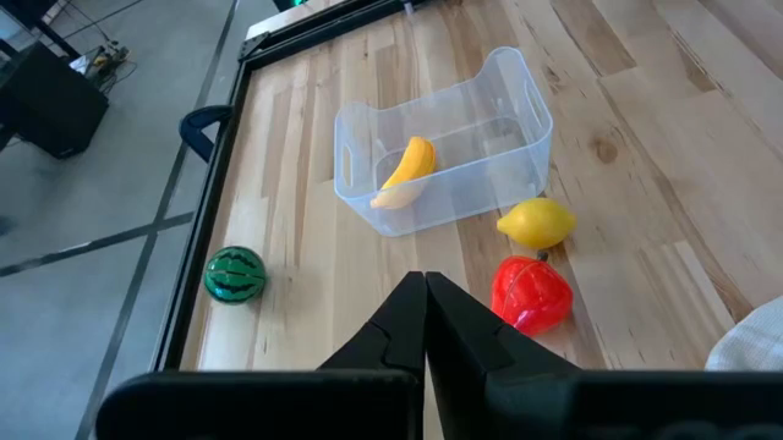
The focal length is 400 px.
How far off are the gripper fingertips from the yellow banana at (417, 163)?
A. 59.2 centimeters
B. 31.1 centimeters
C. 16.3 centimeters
B.
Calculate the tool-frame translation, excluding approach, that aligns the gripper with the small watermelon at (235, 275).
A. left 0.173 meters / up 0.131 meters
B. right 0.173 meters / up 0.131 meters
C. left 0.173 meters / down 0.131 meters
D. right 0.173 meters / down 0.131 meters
C.
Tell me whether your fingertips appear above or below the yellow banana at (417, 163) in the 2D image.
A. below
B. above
A.
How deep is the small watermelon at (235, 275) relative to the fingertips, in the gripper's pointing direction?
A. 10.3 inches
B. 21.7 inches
A.
